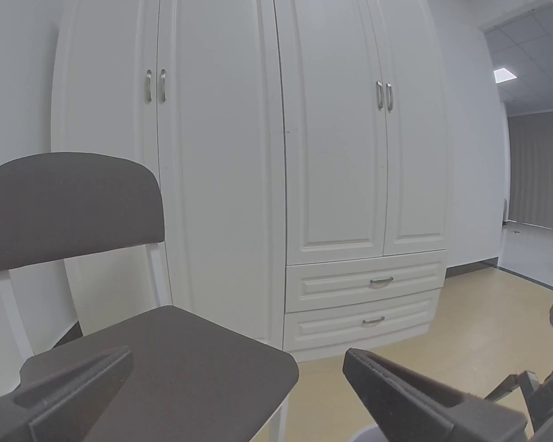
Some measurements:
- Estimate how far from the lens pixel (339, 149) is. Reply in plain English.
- Looking through the camera, pixel (339, 149) is about 790 millimeters away.
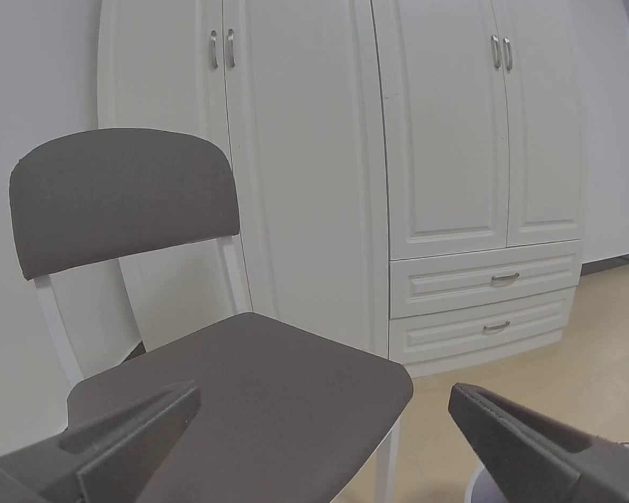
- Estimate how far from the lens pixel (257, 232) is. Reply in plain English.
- Looking through the camera, pixel (257, 232) is about 729 millimeters away.
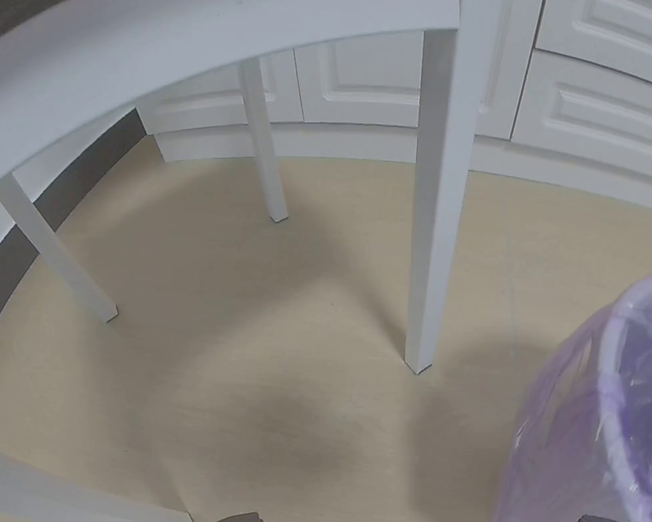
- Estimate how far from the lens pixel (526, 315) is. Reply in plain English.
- Looking through the camera, pixel (526, 315) is about 420 millimeters away.
